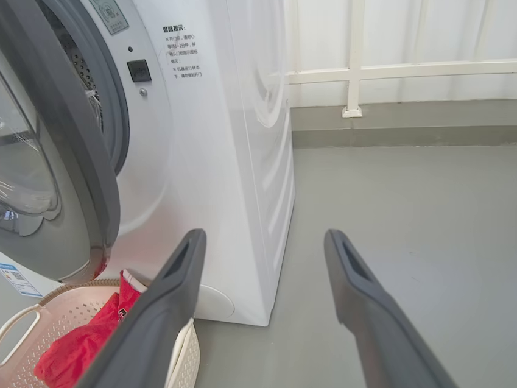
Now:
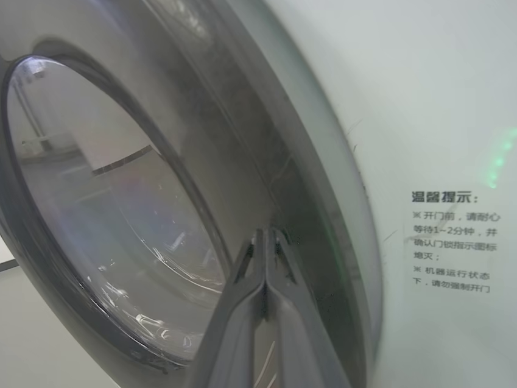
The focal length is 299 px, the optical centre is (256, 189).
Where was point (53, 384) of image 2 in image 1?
out of view
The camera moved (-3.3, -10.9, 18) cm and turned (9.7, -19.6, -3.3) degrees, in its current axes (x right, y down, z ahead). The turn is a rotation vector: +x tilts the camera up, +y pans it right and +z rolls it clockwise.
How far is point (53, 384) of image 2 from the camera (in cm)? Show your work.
In image 1: out of view, so can't triangulate
Estimated depth ≈ 66.2 cm
